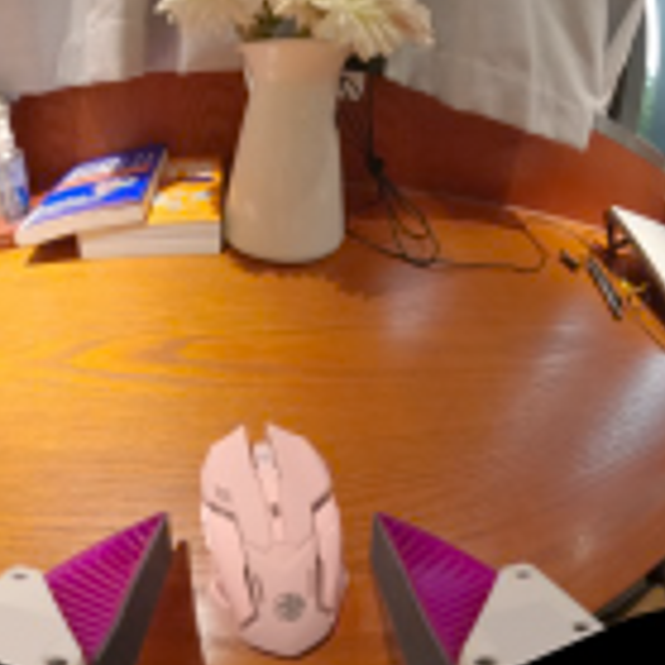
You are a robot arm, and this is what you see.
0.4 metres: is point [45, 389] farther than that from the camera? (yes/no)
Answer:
No.
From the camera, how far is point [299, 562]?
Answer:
Around 0.157 metres.
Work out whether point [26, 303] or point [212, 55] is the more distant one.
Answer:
Point [212, 55].
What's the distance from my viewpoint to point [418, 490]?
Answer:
Around 0.238 metres.
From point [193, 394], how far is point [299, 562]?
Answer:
Around 0.146 metres.
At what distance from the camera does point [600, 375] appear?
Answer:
Around 0.356 metres.
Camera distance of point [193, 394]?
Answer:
Around 0.266 metres.
